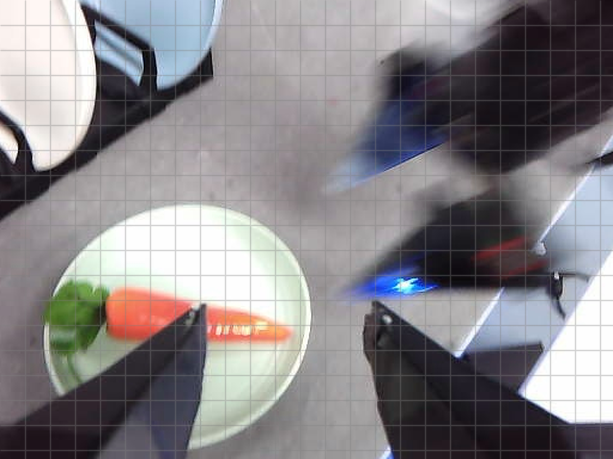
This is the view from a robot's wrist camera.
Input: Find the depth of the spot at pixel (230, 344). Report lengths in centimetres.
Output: 42.8 centimetres.
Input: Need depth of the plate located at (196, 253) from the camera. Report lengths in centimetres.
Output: 47.1 centimetres.
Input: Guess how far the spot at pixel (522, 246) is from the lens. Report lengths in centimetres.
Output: 25.3 centimetres.
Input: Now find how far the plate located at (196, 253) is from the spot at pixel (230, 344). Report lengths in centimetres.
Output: 9.0 centimetres.
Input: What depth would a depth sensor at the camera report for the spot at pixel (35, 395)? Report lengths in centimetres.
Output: 40.3 centimetres.
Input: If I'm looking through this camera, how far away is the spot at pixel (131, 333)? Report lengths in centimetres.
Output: 41.2 centimetres.
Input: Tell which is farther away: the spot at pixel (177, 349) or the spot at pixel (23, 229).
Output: The spot at pixel (23, 229).
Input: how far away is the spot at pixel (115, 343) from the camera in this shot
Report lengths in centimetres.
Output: 42.2 centimetres.
